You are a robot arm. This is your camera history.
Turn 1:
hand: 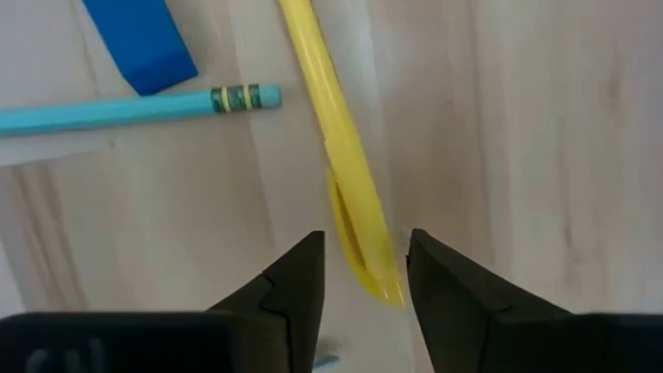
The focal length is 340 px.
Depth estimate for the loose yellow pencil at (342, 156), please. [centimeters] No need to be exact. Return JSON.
{"value_cm": 10}
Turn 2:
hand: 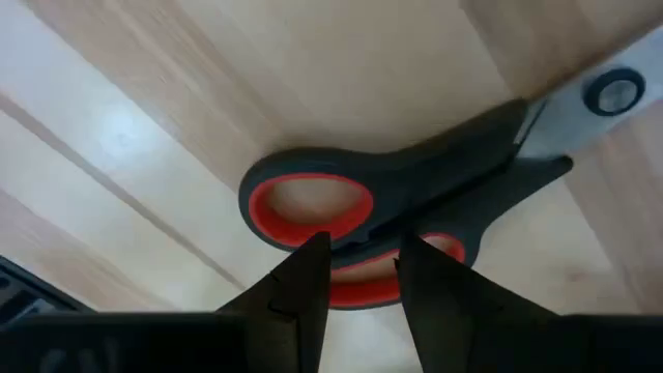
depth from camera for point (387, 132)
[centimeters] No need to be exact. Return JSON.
{"value_cm": 9}
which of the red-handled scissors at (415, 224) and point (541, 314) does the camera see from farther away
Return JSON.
{"value": "red-handled scissors at (415, 224)"}
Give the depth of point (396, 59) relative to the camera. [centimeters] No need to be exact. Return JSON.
{"value_cm": 7}
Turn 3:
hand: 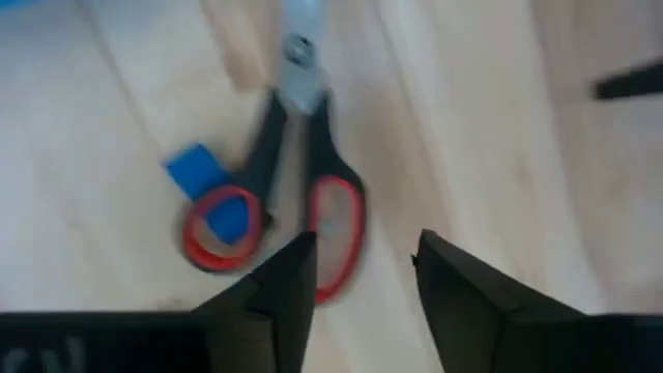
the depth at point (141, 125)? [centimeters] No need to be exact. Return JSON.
{"value_cm": 16}
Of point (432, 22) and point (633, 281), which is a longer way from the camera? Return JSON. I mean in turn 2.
{"value": "point (633, 281)"}
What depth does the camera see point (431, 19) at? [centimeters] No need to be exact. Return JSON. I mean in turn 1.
{"value_cm": 11}
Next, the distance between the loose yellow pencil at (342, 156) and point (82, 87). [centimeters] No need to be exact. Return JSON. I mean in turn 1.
{"value_cm": 8}
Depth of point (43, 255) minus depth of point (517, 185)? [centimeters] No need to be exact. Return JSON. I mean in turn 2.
{"value_cm": 6}
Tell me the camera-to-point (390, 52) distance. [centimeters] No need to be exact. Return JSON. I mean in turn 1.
{"value_cm": 11}
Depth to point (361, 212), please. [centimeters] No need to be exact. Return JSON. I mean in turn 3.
{"value_cm": 16}
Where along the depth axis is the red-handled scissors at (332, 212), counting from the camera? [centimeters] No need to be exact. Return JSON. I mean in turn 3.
{"value_cm": 17}
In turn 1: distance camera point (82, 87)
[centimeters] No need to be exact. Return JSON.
{"value_cm": 10}
